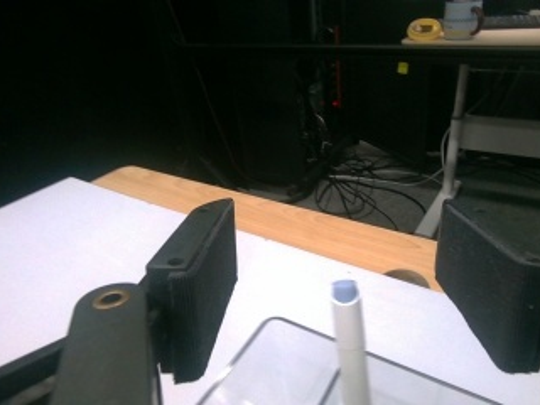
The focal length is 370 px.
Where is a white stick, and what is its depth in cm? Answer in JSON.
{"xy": [350, 346], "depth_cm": 15.5}
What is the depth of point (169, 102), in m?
1.365
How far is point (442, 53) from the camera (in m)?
0.966
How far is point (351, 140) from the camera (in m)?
2.264
